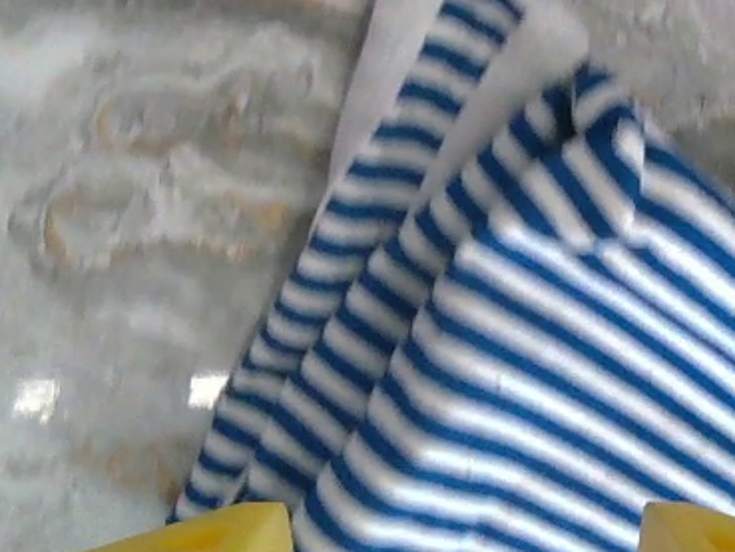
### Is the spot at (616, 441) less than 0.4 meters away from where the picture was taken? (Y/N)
Y

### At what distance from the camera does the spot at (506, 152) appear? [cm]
15.5 centimeters

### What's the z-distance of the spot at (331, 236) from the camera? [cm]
17.3 centimeters

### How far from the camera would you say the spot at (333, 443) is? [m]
0.175 meters

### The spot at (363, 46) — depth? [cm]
16.3 centimeters

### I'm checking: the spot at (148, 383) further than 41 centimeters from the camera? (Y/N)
N

